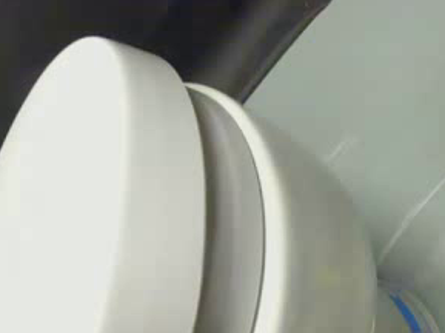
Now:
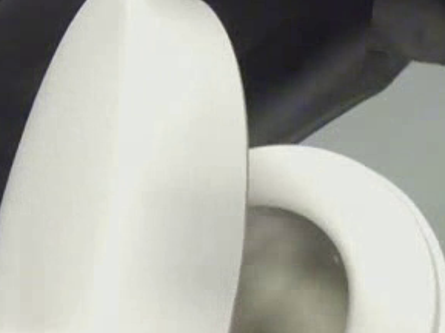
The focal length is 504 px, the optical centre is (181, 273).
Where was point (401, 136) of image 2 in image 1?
[365, 39]
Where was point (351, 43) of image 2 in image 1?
out of view
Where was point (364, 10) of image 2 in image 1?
out of view
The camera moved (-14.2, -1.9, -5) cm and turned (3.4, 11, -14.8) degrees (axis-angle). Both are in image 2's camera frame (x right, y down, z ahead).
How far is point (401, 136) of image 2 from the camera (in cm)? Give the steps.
Same point in image 1: (365, 39)
Lens distortion: too large to triangulate
Depth by eye ≈ 71.6 cm
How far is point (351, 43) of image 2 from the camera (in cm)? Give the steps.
Same point in image 1: out of view, so can't triangulate
Depth by eye ≈ 80.6 cm
